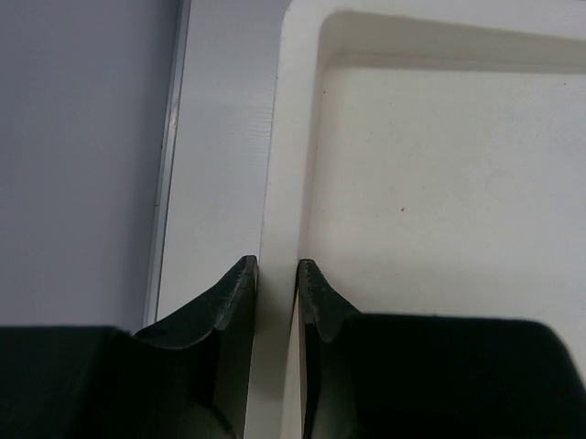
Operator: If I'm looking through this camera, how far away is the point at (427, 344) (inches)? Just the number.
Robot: 1.3
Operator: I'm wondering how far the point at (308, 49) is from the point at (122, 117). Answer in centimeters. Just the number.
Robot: 31.3
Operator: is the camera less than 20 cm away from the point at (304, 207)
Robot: Yes.
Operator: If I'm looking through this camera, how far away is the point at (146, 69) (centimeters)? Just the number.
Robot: 40.3
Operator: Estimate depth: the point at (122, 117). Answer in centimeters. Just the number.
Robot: 37.6
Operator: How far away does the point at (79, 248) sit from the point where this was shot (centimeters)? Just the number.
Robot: 34.3
